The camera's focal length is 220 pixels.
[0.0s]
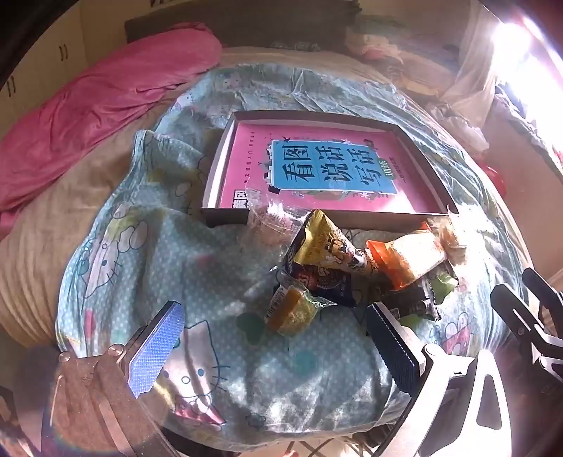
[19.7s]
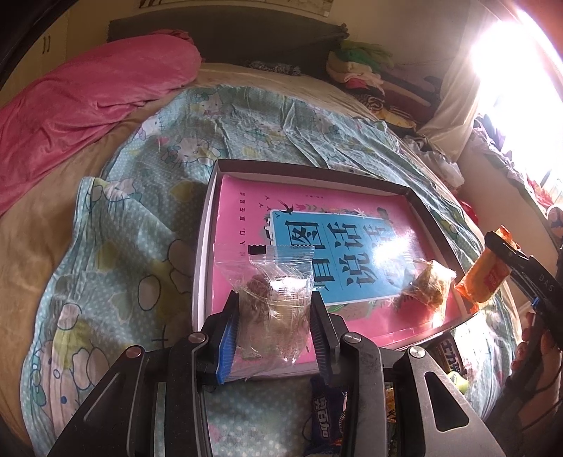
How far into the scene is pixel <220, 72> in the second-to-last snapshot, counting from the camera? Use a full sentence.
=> The camera is separated from pixel <220, 72> in the second-to-last snapshot by 50.2cm.
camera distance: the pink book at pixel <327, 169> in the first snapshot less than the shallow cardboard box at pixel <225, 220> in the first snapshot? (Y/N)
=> N
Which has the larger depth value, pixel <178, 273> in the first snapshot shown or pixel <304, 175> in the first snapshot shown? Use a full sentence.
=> Checking pixel <178, 273> in the first snapshot shown against pixel <304, 175> in the first snapshot shown, the farther from the camera turns out to be pixel <304, 175> in the first snapshot shown.
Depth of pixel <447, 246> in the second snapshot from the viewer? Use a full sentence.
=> Pixel <447, 246> in the second snapshot has a depth from the camera of 23.4cm.
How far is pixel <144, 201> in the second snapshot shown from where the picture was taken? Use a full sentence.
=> The z-distance from the camera to pixel <144, 201> in the second snapshot shown is 21.1cm.
